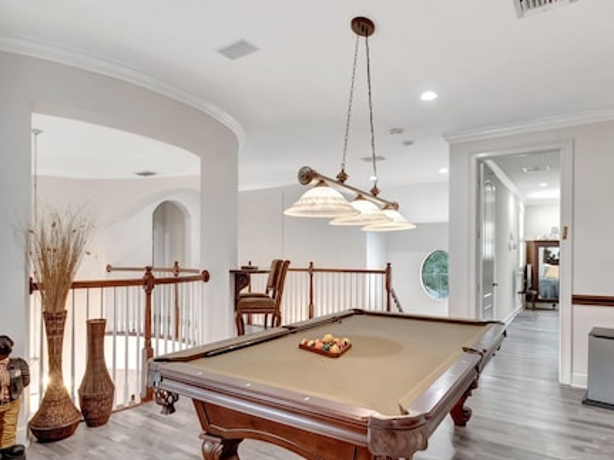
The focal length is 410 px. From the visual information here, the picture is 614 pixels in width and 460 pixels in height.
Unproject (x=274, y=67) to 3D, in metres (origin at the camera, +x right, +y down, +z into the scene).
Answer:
(-0.25, -1.21, 3.16)

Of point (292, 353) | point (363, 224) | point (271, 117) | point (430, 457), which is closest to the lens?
point (292, 353)

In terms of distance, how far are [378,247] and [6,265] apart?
7179mm

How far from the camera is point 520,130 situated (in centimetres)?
441

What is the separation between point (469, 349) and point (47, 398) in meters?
2.75

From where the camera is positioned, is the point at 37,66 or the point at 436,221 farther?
the point at 436,221

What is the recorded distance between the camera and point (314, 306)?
290 inches

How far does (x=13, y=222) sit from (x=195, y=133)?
175 centimetres

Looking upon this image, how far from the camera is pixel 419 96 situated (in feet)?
12.2

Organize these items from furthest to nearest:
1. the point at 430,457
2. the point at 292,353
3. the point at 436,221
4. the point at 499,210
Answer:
the point at 436,221 > the point at 499,210 > the point at 430,457 > the point at 292,353

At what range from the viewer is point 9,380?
2.31m

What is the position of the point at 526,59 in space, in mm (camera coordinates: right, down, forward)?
(1537, -1193, 3051)

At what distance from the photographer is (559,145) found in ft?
14.0

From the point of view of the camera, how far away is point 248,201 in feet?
27.7

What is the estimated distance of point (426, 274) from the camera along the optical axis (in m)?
9.62

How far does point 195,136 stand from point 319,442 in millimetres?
3112

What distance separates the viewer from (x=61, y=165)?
20.8ft

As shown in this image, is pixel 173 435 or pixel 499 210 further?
pixel 499 210

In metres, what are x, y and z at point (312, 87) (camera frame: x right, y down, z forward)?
(0.04, -1.18, 3.54)

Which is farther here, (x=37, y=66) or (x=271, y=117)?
(x=271, y=117)

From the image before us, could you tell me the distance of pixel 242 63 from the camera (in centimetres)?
309

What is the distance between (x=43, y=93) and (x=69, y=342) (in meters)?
4.77

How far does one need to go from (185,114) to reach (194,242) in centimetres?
571
